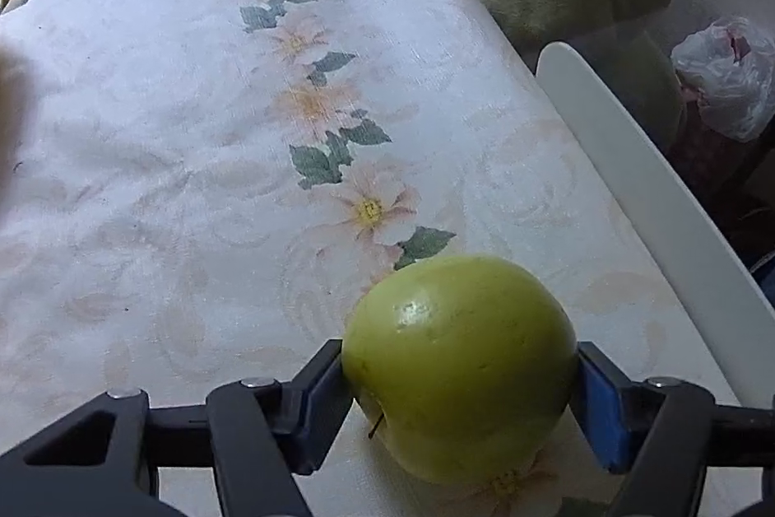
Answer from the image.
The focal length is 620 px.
To grasp the green apple at (458, 361), the gripper must open about 4.3 centimeters.
In this image, the depth of the plastic bag at (728, 73) is roughly 64.1 centimeters.
